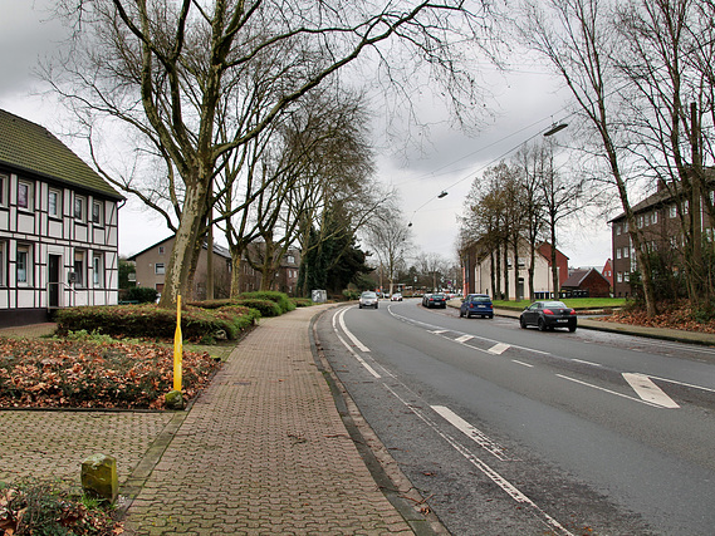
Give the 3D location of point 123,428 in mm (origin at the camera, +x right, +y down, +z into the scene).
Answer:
(-2530, 1742, 6058)

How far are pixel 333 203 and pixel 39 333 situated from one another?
1110 inches

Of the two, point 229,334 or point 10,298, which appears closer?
point 229,334

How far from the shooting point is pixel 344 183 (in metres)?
32.3

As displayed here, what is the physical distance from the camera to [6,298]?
19.7 m

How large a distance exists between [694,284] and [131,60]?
2375 cm

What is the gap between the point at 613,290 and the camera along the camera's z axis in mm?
70774

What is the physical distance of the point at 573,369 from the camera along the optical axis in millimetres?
11534

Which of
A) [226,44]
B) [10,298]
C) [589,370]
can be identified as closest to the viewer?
[589,370]

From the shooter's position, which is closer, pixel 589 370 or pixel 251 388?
pixel 251 388

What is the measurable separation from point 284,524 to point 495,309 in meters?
43.8

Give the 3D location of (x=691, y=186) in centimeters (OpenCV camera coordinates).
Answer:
(1378, -337, 2303)

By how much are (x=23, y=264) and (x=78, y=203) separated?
175 inches

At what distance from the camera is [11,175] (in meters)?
20.2

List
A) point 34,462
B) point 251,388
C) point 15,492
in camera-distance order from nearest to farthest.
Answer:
1. point 15,492
2. point 34,462
3. point 251,388

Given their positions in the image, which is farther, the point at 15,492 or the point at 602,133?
the point at 602,133

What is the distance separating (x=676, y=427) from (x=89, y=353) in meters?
8.91

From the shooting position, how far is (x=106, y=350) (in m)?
10.2

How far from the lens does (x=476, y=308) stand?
34398mm

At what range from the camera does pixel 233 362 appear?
11.9 metres

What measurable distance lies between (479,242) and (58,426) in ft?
154

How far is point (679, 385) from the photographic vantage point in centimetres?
940

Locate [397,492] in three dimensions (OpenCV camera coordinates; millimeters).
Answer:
(327, 1830, 4550)
